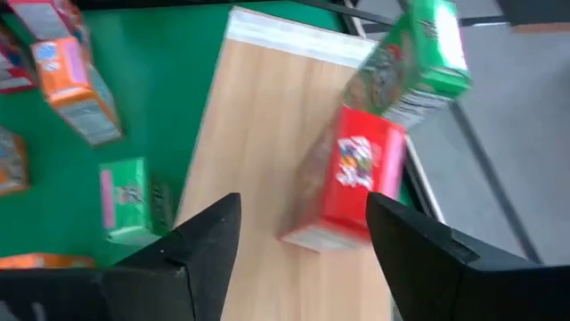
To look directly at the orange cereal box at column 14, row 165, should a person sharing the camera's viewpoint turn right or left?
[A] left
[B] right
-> [A] left
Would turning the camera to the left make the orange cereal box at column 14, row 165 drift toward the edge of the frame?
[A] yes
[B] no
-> [B] no
